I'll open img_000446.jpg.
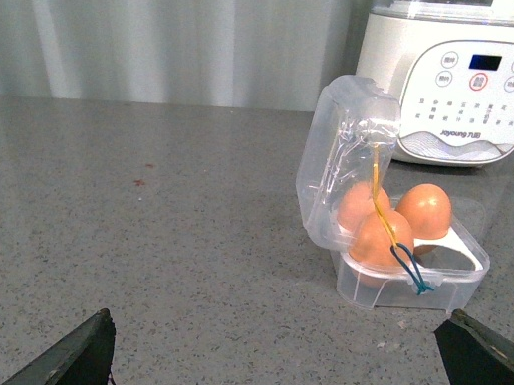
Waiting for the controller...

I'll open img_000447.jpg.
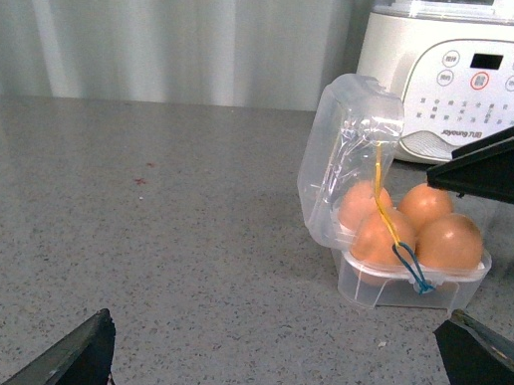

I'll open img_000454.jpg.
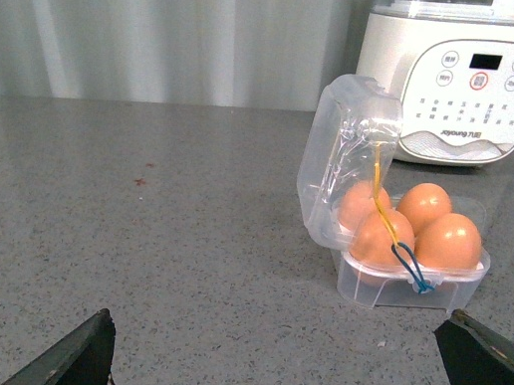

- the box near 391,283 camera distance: 10.2 in.
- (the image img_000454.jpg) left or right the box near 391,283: Right.
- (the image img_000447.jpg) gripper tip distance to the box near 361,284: 7.0 in.
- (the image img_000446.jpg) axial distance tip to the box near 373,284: 5.3 in.
